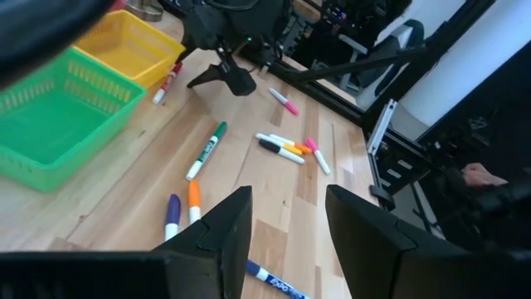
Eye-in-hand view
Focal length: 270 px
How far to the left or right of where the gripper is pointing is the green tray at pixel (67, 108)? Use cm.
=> Left: 24.8 centimeters
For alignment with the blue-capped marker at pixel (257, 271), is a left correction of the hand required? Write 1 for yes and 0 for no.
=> 1
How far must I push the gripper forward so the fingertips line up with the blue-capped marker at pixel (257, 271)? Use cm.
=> About 13.0 centimeters
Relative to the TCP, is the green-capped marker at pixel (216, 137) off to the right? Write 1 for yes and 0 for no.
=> 0
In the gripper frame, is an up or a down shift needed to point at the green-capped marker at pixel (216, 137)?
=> Down
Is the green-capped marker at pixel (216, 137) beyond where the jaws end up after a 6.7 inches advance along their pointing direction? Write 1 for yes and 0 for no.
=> 1
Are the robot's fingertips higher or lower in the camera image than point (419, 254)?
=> Higher
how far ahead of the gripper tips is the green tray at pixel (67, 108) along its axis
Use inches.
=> About 8.5 inches
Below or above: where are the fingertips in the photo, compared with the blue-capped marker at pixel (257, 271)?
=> Above
